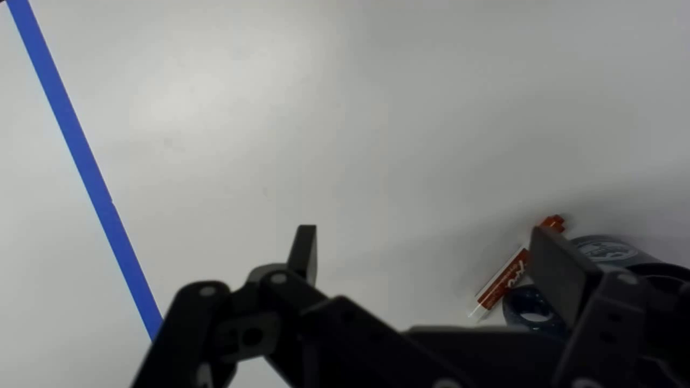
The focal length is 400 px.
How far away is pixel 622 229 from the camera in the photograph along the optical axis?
34.5cm

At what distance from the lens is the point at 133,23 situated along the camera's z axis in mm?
379

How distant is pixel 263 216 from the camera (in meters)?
0.39

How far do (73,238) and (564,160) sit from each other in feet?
1.64

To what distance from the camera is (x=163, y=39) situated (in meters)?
0.38

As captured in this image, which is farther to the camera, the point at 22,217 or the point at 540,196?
the point at 22,217

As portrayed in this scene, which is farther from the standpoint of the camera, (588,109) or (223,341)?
(588,109)

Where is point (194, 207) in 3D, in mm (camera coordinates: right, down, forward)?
(-156, 12, 404)

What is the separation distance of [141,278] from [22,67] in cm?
24.7

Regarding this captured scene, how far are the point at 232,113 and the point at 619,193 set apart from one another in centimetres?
35.5

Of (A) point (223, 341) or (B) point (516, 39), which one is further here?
(B) point (516, 39)

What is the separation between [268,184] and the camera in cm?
38.7

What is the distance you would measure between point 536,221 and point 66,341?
526mm

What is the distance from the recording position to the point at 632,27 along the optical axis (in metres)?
0.32

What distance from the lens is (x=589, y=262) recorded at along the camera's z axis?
0.13m

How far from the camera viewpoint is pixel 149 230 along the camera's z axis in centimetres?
41.7

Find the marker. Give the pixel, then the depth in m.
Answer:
(501,281), 0.361 m

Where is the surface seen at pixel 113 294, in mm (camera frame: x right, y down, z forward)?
(-258, 109, 437)
